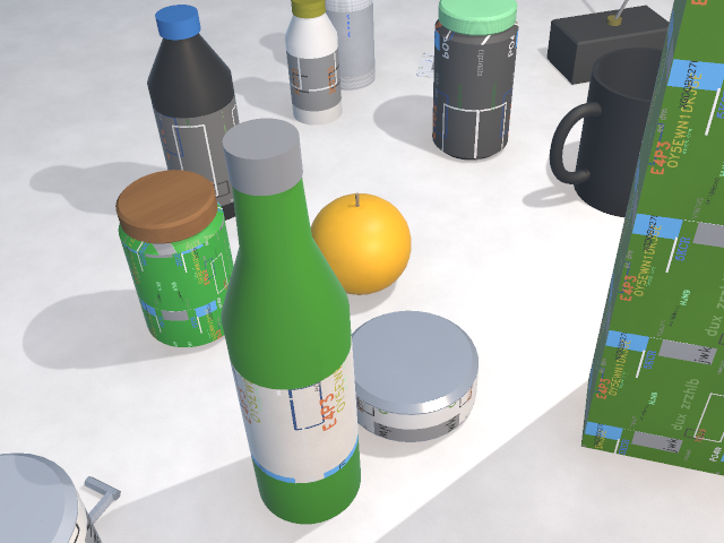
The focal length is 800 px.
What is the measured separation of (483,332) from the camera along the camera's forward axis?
0.55 meters

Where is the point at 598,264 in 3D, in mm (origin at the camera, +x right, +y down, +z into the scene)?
(178, -5, 596)

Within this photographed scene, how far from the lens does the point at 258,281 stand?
13.38 inches

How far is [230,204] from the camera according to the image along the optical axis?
25.47 inches

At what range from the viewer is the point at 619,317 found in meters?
0.40

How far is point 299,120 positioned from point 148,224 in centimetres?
31.8

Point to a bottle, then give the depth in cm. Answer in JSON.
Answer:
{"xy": [192, 101], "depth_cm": 57.9}

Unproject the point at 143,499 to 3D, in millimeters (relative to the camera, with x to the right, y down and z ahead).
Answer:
(-126, 131, 460)

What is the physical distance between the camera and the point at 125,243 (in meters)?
0.49

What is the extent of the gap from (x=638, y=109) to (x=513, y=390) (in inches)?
9.03

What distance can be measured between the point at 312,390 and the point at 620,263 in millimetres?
168

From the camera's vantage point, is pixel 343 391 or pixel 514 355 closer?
pixel 343 391

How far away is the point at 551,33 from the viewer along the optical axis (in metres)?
0.82

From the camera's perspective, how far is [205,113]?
588 millimetres

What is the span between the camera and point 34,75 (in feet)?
2.82

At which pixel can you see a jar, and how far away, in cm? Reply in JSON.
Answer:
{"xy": [473, 76], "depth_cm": 64.5}

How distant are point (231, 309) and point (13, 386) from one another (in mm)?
249
